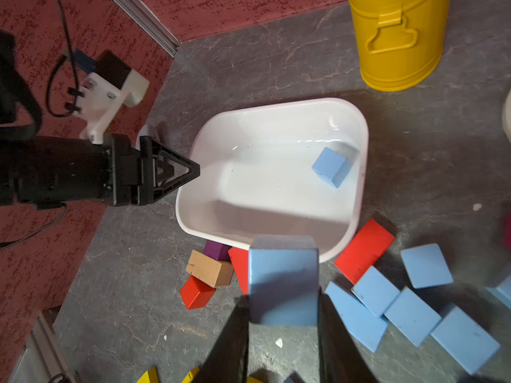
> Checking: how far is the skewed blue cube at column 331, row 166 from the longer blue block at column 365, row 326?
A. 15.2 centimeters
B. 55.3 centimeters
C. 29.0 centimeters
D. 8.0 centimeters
A
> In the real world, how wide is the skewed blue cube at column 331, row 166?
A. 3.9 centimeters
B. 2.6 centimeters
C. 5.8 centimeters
A
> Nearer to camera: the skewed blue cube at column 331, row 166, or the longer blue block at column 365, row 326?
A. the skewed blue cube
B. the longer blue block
B
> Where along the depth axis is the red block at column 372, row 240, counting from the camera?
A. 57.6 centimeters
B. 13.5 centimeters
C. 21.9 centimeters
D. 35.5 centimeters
C
